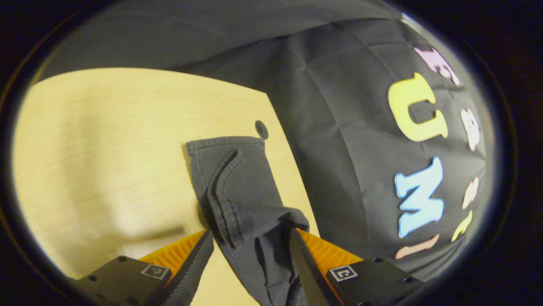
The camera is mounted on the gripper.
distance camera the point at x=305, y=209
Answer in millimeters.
The point at x=305, y=209 lies at roughly 549 mm from the camera.
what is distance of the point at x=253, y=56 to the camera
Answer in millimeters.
From the look of it, the point at x=253, y=56 is 905 mm from the camera.
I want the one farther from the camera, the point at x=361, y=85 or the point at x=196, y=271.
From the camera's viewpoint, the farther of the point at x=361, y=85 and the point at x=196, y=271 is the point at x=361, y=85.
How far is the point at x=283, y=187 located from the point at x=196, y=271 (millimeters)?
A string stretched from the point at x=283, y=187 to the point at x=196, y=271 would measure 387 mm.
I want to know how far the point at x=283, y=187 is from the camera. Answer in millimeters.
Looking through the camera, the point at x=283, y=187 is about 452 mm away.
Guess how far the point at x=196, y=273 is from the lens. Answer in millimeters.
From where the picture was taken, the point at x=196, y=273 is about 73 mm away.
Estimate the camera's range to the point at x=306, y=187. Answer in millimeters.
The point at x=306, y=187 sits 737 mm from the camera.
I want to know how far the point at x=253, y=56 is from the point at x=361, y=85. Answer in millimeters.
Taking depth into account, the point at x=253, y=56 and the point at x=361, y=85 are 712 mm apart.
